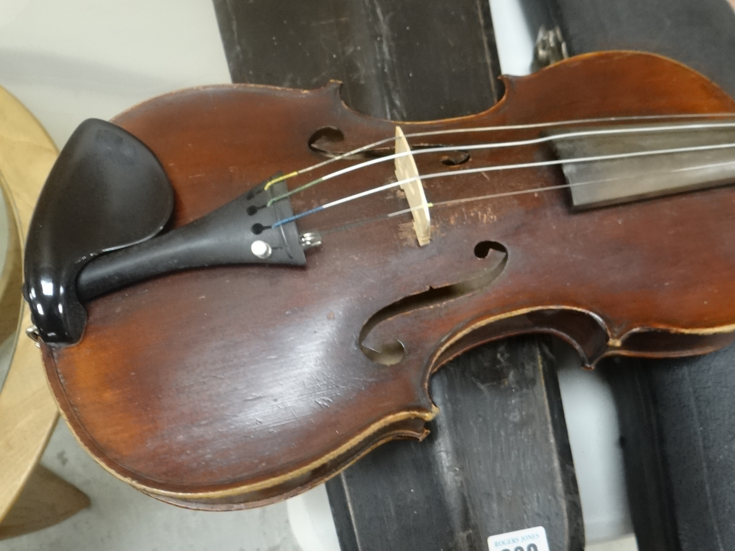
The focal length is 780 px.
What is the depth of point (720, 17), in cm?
39.1
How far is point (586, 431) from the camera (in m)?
0.394
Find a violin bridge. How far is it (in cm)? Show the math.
Pixel: (412, 187)
Endpoints: (396, 126), (426, 243)
Span in the image = √((426 − 396)² + (243 − 126)²) = 121 px
Real span ≈ 4.6 cm
Depth = focal length × real span / span in the image = 780 × 4.6 / 121 = 29.7 cm
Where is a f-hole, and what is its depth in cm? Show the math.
Pixel: (429, 302)
Endpoints: (363, 351), (505, 249)
Span in the image = √((505 − 363)² + (351 − 249)²) = 175 px
Real span ≈ 6.8 cm
Depth = focal length × real span / span in the image = 780 × 6.8 / 175 = 30.3 cm
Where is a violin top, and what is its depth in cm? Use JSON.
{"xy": [397, 295], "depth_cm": 29.7}
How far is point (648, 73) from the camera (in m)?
0.340
